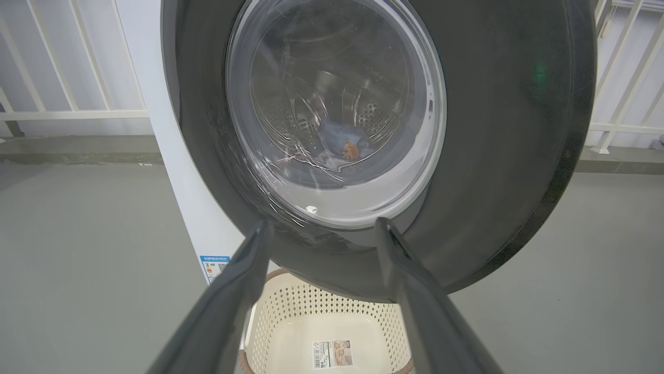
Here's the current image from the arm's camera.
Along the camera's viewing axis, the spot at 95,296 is 0.57m out.
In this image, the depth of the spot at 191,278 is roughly 0.63m.
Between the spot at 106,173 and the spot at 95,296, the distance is 0.68m.
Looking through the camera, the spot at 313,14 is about 0.35m away.
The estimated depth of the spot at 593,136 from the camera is 1.27m.
